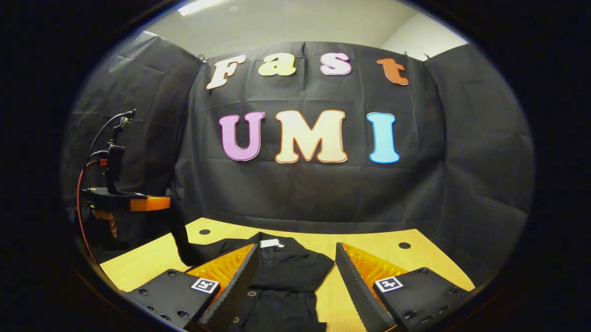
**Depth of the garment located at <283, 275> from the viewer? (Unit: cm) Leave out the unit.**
34.0

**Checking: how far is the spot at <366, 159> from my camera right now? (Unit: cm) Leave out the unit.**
76.9

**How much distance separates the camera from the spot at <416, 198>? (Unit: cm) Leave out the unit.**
73.4

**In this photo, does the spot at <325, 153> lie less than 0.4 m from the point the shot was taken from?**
no

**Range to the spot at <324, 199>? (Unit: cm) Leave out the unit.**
81.6

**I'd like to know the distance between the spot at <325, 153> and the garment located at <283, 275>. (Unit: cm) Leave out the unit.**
63.7

